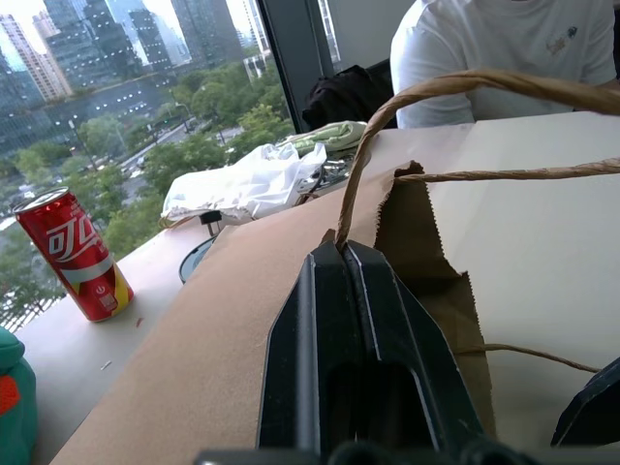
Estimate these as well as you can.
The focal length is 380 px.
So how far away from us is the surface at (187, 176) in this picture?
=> about 63.8 centimetres
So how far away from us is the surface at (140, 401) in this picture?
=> about 14.0 centimetres
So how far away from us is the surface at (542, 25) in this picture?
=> about 71.3 centimetres
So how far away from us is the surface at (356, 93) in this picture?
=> about 89.5 centimetres
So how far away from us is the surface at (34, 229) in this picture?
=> about 38.9 centimetres
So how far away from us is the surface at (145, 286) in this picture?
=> about 49.0 centimetres
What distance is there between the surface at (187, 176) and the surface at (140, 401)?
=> about 54.1 centimetres
